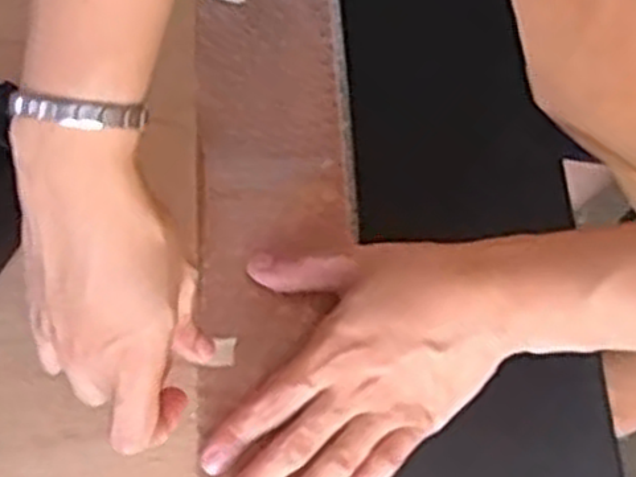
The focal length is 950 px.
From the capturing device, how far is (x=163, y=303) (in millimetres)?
413

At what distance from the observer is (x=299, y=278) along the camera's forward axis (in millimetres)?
504

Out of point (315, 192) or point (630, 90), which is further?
point (315, 192)

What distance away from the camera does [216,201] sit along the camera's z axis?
53.0 centimetres

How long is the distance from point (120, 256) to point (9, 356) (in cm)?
13.6

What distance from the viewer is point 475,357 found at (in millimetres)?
479

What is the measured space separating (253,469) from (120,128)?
7.33 inches

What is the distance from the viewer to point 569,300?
16.90 inches

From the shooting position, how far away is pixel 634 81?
0.382m

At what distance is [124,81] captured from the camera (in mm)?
385

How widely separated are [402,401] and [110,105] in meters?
0.206

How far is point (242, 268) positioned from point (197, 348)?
0.065 m

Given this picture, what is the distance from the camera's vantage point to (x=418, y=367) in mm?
472

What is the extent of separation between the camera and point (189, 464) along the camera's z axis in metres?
0.480

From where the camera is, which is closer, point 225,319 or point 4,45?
point 225,319

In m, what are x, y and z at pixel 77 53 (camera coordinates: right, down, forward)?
(-0.097, -0.075, 0.374)

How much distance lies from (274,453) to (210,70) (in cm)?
23.0

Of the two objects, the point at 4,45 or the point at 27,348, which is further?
the point at 4,45

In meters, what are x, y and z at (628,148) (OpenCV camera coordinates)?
(0.130, -0.038, 0.424)

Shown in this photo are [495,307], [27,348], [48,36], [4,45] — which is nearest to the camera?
[48,36]

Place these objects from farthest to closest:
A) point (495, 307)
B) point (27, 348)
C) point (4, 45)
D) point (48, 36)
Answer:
point (4, 45), point (27, 348), point (495, 307), point (48, 36)

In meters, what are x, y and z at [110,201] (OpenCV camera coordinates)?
(-0.088, -0.016, 0.397)

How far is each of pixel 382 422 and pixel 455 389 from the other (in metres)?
0.041
